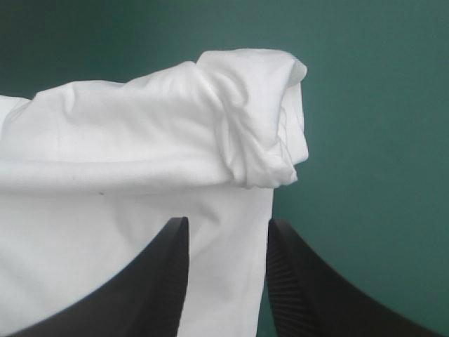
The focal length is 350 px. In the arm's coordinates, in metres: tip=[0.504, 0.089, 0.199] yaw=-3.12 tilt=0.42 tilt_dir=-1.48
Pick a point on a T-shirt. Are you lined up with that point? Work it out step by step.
T-shirt: pixel (252, 119)
Going straight down, the gripper lands at: (229, 212)
Offset right in the picture ≈ 0.011 m
Offset up in the picture ≈ 0.049 m
Picture right, in the arm's axes = (cos(yaw), sin(yaw)) = (cos(-3.12), sin(-3.12)) = (-1.000, -0.022)
Picture up, in the arm's axes = (-sin(yaw), cos(yaw)) = (0.022, -1.000)
Move = offset right · picture right + offset up · picture up = 0.011 · (-1.000, -0.022) + 0.049 · (0.022, -1.000) = (-0.010, -0.049) m
Goal = tip + move = (0.504, 0.089) + (-0.010, -0.049) = (0.494, 0.040) m
Length of the move = √((-0.010)² + (-0.049)²) = 0.050 m
Lined up (within 0.02 m)? 0.050 ≥ 0.02, so no
